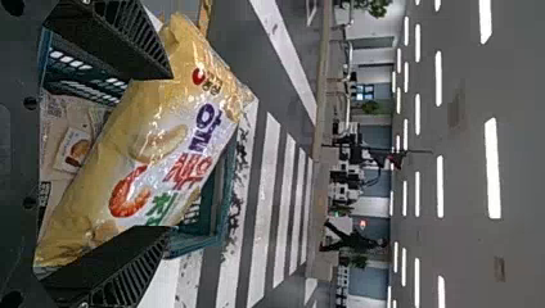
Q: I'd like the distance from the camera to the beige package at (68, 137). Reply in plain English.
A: It's roughly 0.8 ft from the lens.
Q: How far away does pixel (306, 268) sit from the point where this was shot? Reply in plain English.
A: Around 20.4 ft.
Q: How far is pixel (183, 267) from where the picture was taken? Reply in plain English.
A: It's roughly 6.1 ft from the lens.
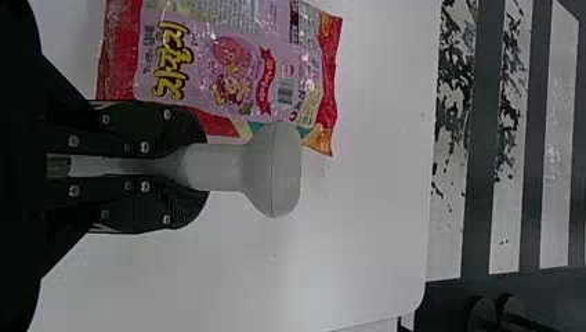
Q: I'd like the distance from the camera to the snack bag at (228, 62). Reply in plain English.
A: It's roughly 0.9 ft from the lens.
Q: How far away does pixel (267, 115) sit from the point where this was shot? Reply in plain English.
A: Around 1.0 ft.
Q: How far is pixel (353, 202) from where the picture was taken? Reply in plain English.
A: It's roughly 1.4 ft from the lens.
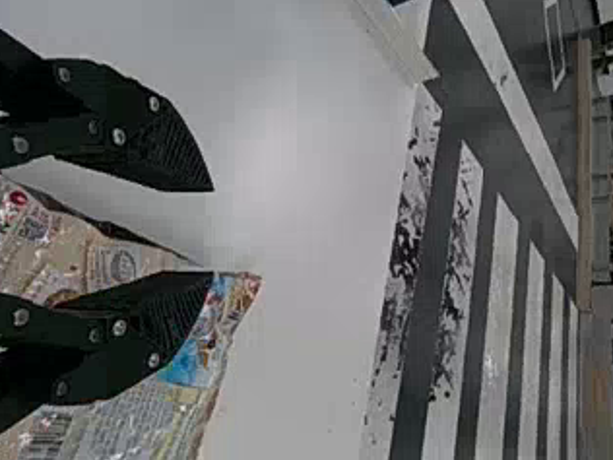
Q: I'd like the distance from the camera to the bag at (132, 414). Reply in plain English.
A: It's roughly 0.8 ft from the lens.
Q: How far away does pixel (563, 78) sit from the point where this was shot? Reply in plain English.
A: Around 18.3 ft.
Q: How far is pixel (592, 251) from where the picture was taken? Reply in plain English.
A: It's roughly 18.7 ft from the lens.
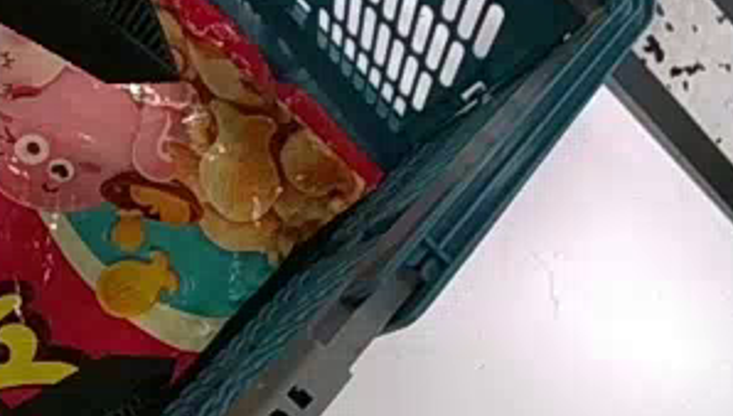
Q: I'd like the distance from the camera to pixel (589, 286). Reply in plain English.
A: It's roughly 1.1 ft from the lens.
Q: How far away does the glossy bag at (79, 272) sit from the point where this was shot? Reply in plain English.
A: Around 0.7 ft.
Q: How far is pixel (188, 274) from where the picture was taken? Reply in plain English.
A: It's roughly 0.8 ft from the lens.
